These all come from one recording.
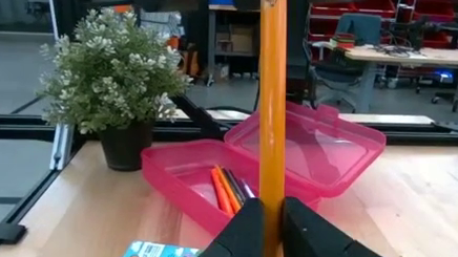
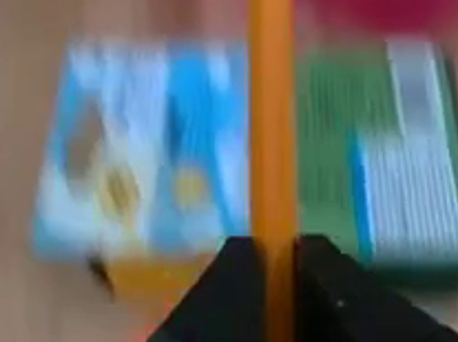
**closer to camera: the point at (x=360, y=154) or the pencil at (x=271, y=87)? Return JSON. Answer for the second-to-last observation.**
{"answer": "pencil at (x=271, y=87)"}

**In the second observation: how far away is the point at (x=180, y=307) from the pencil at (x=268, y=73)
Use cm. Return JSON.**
{"answer_cm": 4.3}

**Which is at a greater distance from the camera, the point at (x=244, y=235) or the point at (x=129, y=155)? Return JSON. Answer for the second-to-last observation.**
{"answer": "point at (x=129, y=155)"}

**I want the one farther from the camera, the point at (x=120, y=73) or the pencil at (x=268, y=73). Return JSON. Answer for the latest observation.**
{"answer": "point at (x=120, y=73)"}

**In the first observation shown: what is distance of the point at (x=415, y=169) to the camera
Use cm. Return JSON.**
{"answer_cm": 54.5}

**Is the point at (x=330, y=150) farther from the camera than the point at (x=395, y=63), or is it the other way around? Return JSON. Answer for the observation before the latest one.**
{"answer": "point at (x=395, y=63)"}

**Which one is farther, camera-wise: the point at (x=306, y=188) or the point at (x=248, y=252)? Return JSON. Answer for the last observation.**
{"answer": "point at (x=306, y=188)"}

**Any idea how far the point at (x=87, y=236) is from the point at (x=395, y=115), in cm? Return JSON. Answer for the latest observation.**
{"answer_cm": 9.2}

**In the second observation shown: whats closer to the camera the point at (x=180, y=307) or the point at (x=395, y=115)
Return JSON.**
{"answer": "point at (x=180, y=307)"}

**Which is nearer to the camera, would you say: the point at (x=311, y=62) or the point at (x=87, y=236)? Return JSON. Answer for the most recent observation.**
{"answer": "point at (x=87, y=236)"}

